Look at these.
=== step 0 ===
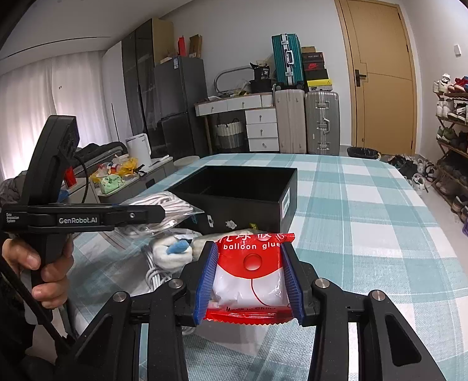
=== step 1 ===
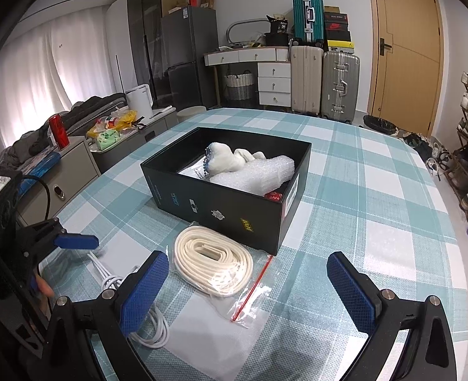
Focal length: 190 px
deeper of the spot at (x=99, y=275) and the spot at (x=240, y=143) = the spot at (x=240, y=143)
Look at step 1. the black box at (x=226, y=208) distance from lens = 0.18 m
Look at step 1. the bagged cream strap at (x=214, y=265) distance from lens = 0.16 m
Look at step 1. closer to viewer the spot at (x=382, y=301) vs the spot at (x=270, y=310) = the spot at (x=382, y=301)
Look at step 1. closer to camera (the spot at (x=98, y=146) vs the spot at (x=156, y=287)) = the spot at (x=156, y=287)
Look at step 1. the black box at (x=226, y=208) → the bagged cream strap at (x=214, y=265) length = 0.05 m
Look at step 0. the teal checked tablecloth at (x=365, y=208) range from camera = 0.28 m
